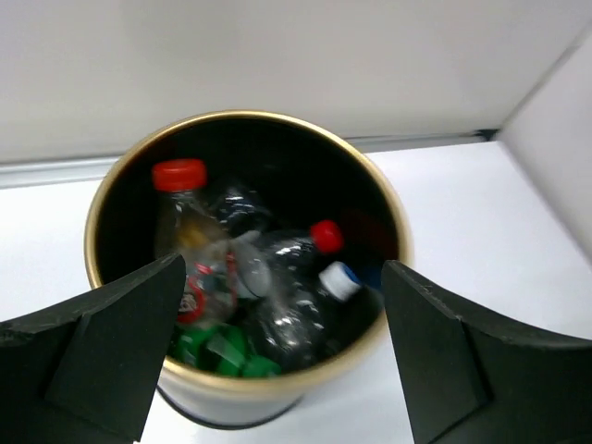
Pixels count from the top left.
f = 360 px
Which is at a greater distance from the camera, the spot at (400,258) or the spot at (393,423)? The spot at (393,423)
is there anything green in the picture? yes, there's something green near the bottom of the pile.
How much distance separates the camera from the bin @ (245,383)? ~196 mm
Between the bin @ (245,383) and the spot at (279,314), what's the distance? ~130 mm
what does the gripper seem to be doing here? it looks like it's handling plastic bottles in a container, either picking them out or dropping them in.
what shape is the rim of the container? it's round.
